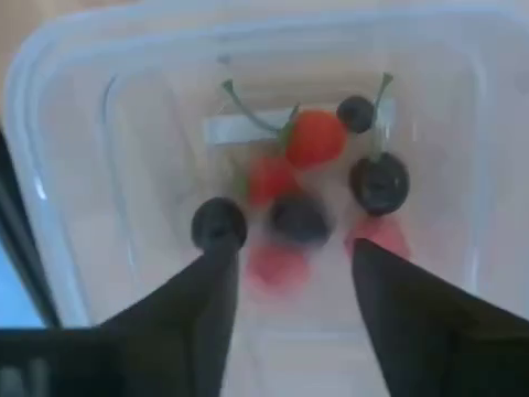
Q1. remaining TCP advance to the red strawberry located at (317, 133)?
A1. 4.7 cm.

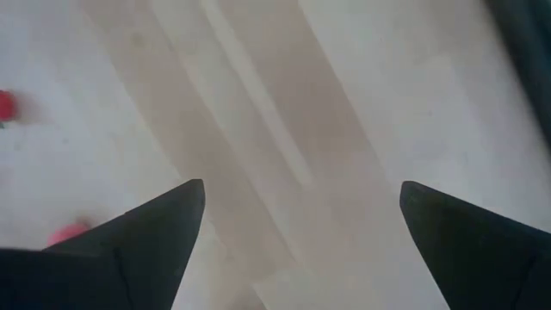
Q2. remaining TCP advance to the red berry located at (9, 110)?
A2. 12.6 cm.

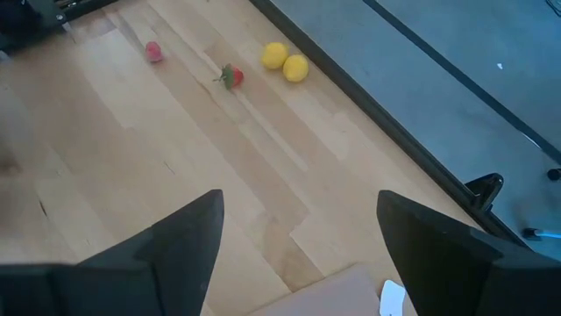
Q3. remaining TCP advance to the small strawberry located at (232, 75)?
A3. 39.9 cm.

